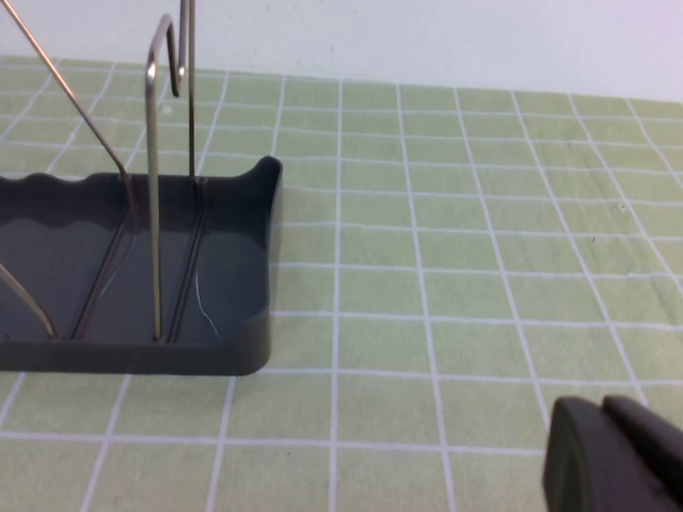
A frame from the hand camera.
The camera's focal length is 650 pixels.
Question: what depth is the tray at (140, 353) at
Tell me briefly.
Answer: Its depth is about 357 millimeters.

Question: Given pixel (80, 265) and pixel (402, 401), return the one farther from the camera. Tell me briefly.
Answer: That's pixel (80, 265).

Question: Estimate how far from the lens pixel (111, 221) is. Tell me briefly.
Answer: Somewhere near 474 millimeters.

Question: How much is the distance from the tray at (140, 353) to pixel (79, 117)? Tell me briefly.
Answer: Roughly 321 millimeters in a straight line.

Question: Let me know the depth of pixel (462, 96). Tell me briefly.
Answer: That's 665 millimeters.

